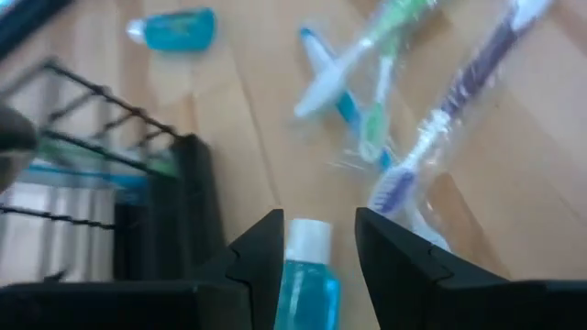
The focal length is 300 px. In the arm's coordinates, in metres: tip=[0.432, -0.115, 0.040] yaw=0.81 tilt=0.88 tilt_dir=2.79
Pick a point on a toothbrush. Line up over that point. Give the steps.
Toothbrush: at (396, 184)
Where the gripper would land: (355, 240)
Offset right in the picture ≈ 0.024 m
Offset up in the picture ≈ 0.024 m
Picture right, in the arm's axes = (cos(yaw), sin(yaw)) = (cos(0.81), sin(0.81)) = (0.689, 0.724)
Picture up, in the arm's axes = (-sin(yaw), cos(yaw)) = (-0.724, 0.689)
Move = offset right × picture right + offset up × picture up = 0.024 × (0.689, 0.724) + 0.024 × (-0.724, 0.689) = (-0.001, 0.034) m
Goal = tip + move = (0.432, -0.115) + (-0.001, 0.034) = (0.431, -0.081) m
Distance to move = √((-0.001)² + 0.034²) = 0.034 m
Lined up before the move (within 0.02 m)? 0.034 ≥ 0.02, so no
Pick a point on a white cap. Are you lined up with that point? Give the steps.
White cap: at (310, 232)
Where the gripper would land: (355, 240)
Offset right in the picture ≈ -0.016 m
Offset up in the picture ≈ 0.003 m
Picture right, in the arm's axes = (cos(yaw), sin(yaw)) = (cos(0.81), sin(0.81)) = (0.689, 0.724)
Picture up, in the arm's axes = (-sin(yaw), cos(yaw)) = (-0.724, 0.689)
Move = offset right × picture right + offset up × picture up = -0.016 × (0.689, 0.724) + 0.003 × (-0.724, 0.689) = (-0.013, -0.010) m
Goal = tip + move = (0.432, -0.115) + (-0.013, -0.010) = (0.419, -0.125) m
Distance to move = √((-0.013)² + (-0.010)²) = 0.016 m
Lined up (within 0.02 m)? 0.016 < 0.02, so yes
